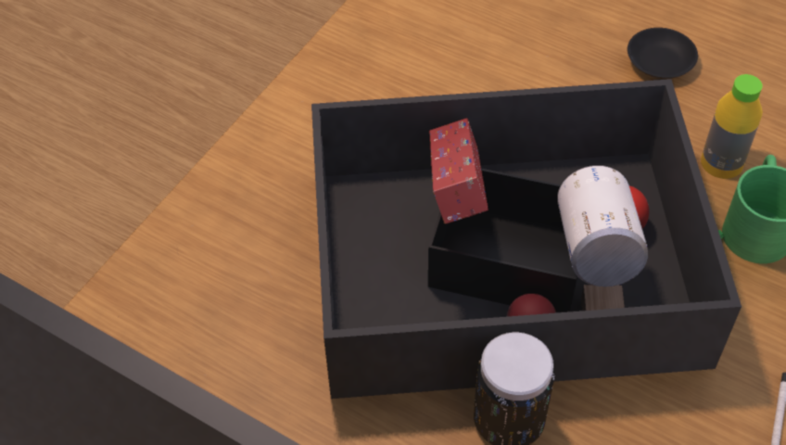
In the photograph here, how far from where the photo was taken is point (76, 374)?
862 mm

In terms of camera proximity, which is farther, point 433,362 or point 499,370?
point 433,362

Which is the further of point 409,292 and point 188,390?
point 409,292

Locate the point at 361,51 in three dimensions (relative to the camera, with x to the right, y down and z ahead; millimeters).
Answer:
(-41, -219, 1489)

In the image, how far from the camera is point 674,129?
4.139ft

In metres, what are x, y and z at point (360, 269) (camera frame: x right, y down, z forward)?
(-0.036, 0.052, 1.282)

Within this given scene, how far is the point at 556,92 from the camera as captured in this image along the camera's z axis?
4.196 feet

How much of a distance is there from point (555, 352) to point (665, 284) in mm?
188

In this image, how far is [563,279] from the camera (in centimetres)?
118.7

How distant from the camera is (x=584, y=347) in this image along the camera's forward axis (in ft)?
3.763

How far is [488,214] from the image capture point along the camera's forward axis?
1322 millimetres

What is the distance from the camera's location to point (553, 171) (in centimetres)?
136.2

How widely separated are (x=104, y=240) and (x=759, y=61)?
1.501m

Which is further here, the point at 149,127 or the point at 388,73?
the point at 149,127

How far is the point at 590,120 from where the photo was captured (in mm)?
1321

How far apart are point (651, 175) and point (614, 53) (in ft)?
0.671

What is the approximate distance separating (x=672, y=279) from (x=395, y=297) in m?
0.304
